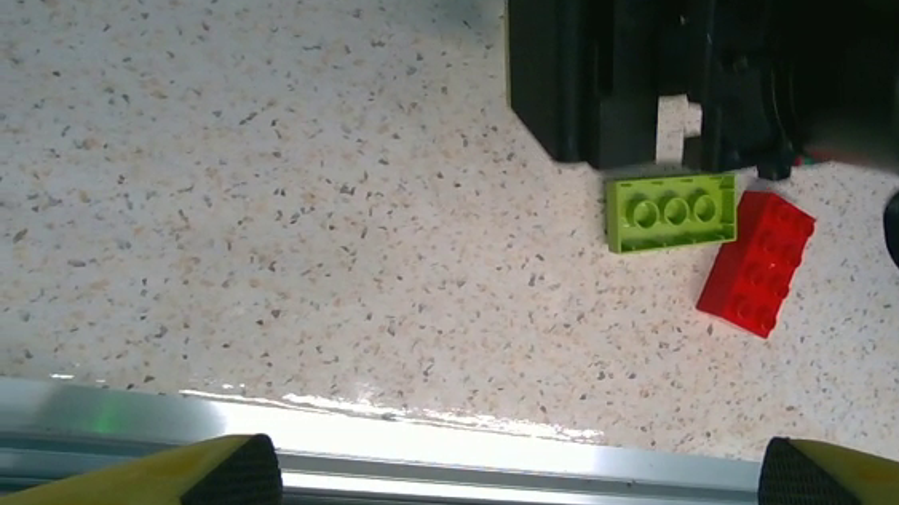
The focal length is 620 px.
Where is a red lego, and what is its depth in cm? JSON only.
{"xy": [756, 262], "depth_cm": 28.8}
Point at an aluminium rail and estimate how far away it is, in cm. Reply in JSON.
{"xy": [479, 497], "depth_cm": 27.4}
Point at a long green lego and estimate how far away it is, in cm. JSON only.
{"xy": [671, 208], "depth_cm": 28.1}
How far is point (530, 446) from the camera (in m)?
0.278
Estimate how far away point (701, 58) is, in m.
0.145
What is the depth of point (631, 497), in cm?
30.5
